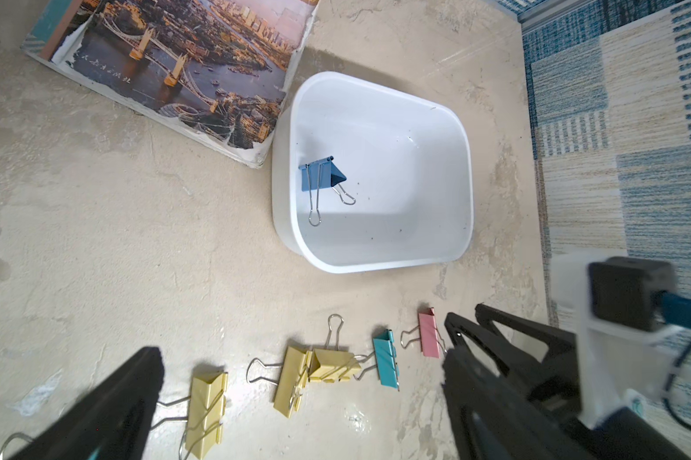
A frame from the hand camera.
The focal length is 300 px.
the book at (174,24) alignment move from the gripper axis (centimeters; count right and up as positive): -10, 10
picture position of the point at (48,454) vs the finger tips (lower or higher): lower
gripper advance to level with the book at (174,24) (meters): 0.21
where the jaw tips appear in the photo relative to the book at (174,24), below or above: below
